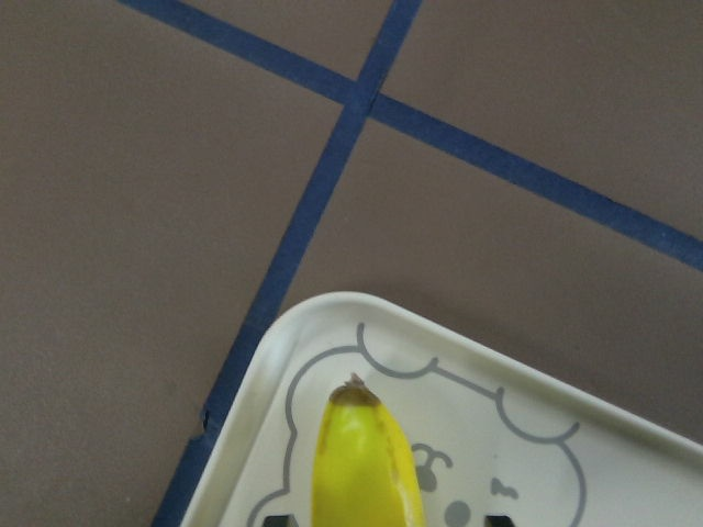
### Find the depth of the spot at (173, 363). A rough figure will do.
19 cm from the camera.

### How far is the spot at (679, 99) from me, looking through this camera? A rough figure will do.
18 cm or so.

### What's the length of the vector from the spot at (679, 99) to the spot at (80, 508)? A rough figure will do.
Around 27 cm, point to point.

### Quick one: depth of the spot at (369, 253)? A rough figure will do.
19 cm.

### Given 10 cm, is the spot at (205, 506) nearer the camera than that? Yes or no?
No

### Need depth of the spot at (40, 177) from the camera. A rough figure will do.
20 cm.

